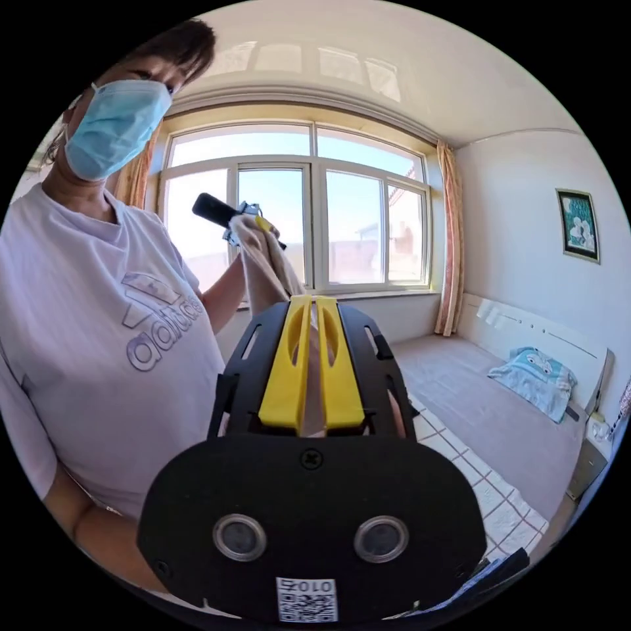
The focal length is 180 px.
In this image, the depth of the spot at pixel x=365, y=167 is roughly 4.8 ft.
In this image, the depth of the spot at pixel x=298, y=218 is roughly 5.0 ft.
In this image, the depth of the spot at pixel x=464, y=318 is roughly 5.8 ft.
